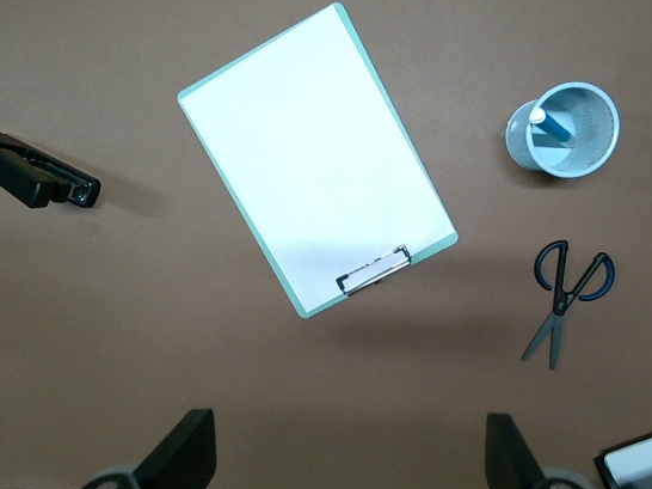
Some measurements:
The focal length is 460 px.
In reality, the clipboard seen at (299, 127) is 21.9 cm wide.
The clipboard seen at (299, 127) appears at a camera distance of 54.5 cm.
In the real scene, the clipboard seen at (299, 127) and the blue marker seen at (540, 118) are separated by 27.4 cm, point to point.
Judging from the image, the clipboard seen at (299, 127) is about 30.8 cm long.
